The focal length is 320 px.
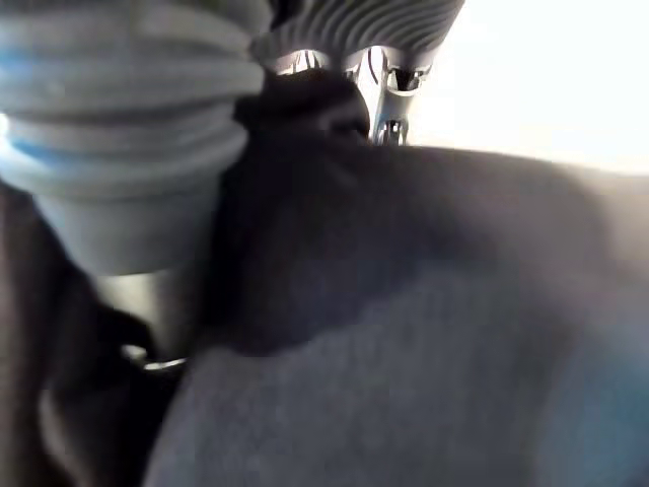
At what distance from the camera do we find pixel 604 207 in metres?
0.08

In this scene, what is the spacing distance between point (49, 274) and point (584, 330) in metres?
0.10

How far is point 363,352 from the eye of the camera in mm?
61

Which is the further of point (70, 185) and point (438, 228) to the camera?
point (438, 228)

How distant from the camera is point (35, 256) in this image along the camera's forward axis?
0.197ft

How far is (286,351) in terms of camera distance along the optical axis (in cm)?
6.1

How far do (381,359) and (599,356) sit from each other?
0.144 ft

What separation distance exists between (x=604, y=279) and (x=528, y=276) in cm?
1.8

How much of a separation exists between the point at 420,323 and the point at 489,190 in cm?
3.9

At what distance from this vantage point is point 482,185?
0.08 meters

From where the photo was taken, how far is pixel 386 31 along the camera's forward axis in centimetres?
14.8

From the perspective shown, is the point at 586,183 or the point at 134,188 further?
the point at 586,183

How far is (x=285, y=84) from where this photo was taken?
85mm

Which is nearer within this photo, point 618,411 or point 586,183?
point 618,411

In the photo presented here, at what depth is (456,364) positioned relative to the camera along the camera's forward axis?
0.06 meters

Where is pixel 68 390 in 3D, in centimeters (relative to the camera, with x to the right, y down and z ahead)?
(-4.6, 2.5, 6.1)

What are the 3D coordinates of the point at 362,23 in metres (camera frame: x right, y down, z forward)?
(0.023, -0.100, 0.137)

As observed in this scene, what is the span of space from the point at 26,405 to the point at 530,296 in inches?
3.97

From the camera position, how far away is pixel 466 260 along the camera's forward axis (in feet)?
0.23

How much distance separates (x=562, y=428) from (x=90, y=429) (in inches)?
3.54

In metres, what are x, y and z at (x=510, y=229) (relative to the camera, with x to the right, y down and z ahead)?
(0.046, -0.007, 0.074)
